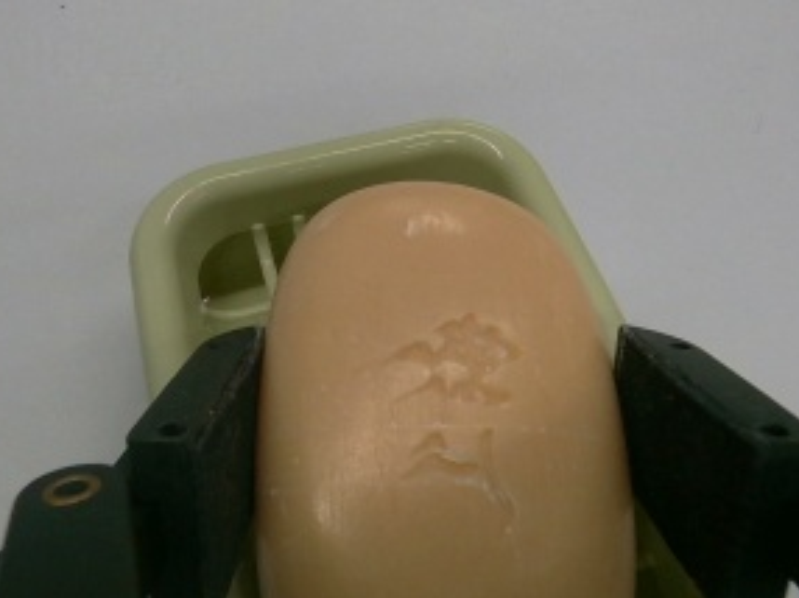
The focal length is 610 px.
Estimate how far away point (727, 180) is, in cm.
16.5
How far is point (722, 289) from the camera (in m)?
0.151
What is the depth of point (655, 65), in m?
0.182
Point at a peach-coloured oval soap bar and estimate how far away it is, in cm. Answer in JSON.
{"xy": [445, 496], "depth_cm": 7.3}
